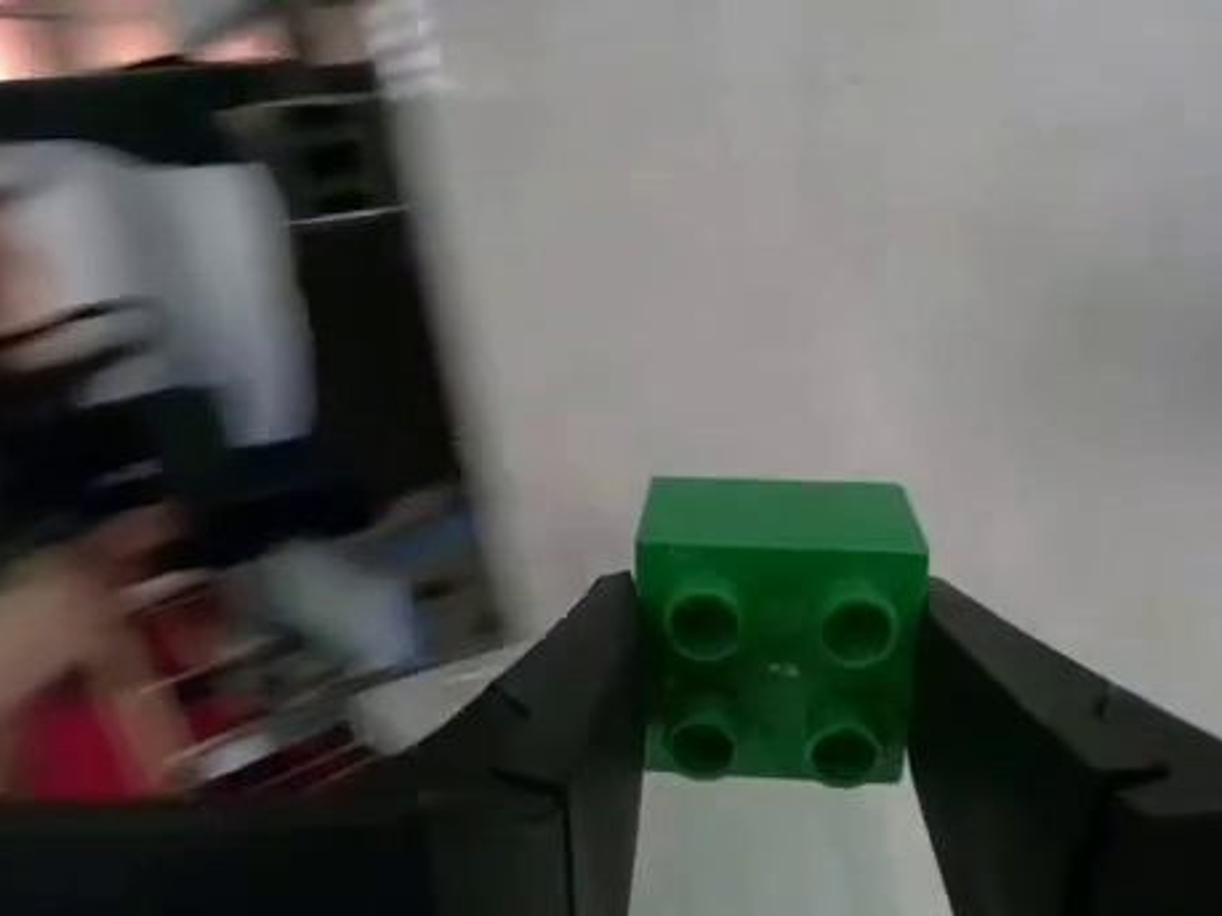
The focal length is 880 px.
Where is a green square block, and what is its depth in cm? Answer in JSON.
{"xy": [784, 563], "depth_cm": 9.3}
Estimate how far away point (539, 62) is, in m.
0.261
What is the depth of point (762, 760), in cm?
10.1
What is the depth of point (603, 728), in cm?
7.4
